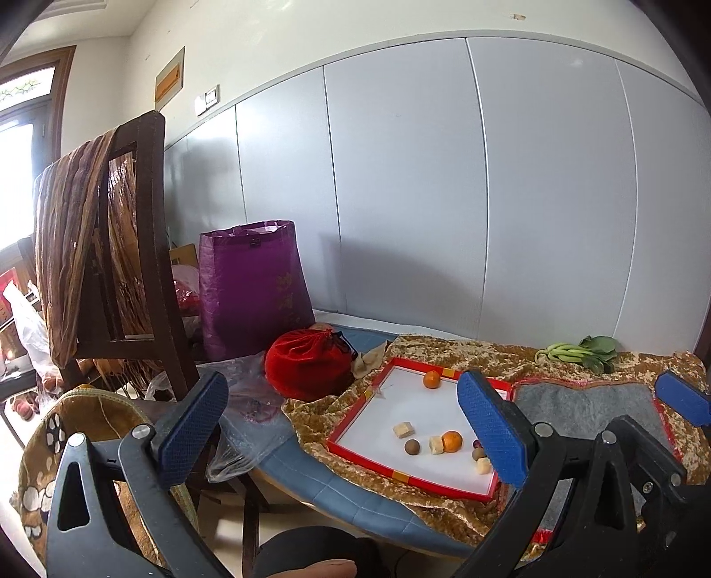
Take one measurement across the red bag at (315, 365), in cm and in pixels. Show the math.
True size ≈ 16.7 cm
Endpoints: (265, 365), (350, 365)
Size in pixels = 350 − 265 = 85 px
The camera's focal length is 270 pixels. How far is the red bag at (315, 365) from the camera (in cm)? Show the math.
Distance = focal length × true size ÷ size in pixels = 270 × 16.7 ÷ 85 = 53.0 cm
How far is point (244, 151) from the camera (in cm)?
82.3
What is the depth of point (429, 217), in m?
0.602
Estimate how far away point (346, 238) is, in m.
0.743
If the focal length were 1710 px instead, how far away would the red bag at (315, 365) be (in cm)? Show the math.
Distance = focal length × true size ÷ size in pixels = 1710 × 16.7 ÷ 85 = 336.0 cm
